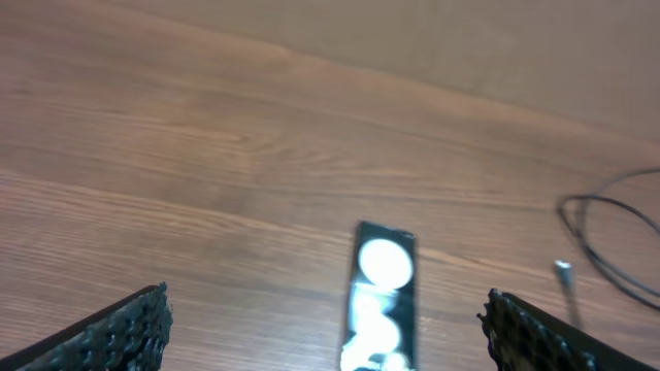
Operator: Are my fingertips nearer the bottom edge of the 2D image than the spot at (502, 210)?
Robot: yes
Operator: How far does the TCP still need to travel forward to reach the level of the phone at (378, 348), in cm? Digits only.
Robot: 13.7
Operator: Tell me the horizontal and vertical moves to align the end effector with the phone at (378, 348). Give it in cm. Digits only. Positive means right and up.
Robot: [+4.4, -19.5]
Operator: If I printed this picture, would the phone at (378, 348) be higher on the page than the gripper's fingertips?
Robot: no
